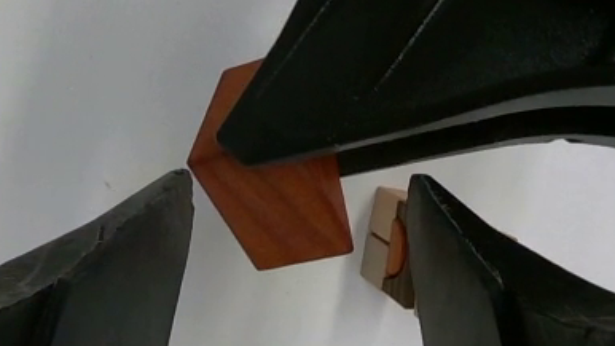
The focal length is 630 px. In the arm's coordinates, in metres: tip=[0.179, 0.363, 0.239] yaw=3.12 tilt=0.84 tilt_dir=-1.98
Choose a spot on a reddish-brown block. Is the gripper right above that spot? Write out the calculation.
Reddish-brown block: pixel (284, 211)
Spot straight below the gripper: (287, 179)
Offset right in the image ≈ 0.001 m
Offset up in the image ≈ -0.009 m
Image right, in the arm's axes = (cos(yaw), sin(yaw)) = (cos(3.12), sin(3.12)) = (-1.000, 0.022)
Image up, in the arm's axes = (-sin(yaw), cos(yaw)) = (-0.022, -1.000)
Move = offset right × image right + offset up × image up = 0.001 × (-1.000, 0.022) + (-0.009) × (-0.022, -1.000) = (-0.001, 0.009) m
New position = tip + move = (0.179, 0.363) + (-0.001, 0.009) = (0.178, 0.372) m
Length of the move = √((-0.001)² + 0.009²) = 0.009 m
Lined up (within 0.02 m)? 0.009 < 0.02, so yes
